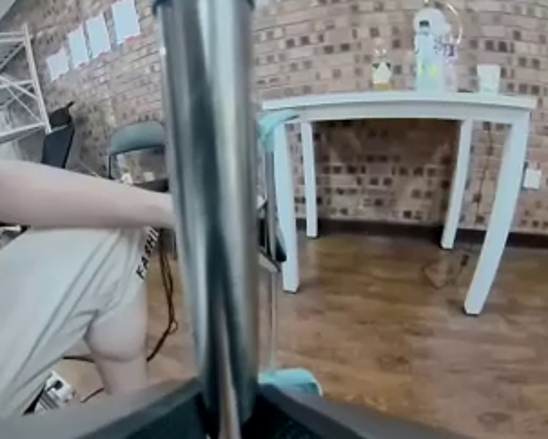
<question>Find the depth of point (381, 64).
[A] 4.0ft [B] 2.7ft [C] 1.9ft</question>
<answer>[B] 2.7ft</answer>
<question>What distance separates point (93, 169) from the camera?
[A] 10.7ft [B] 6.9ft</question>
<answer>[B] 6.9ft</answer>
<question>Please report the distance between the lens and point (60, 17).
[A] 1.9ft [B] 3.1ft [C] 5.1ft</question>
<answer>[C] 5.1ft</answer>
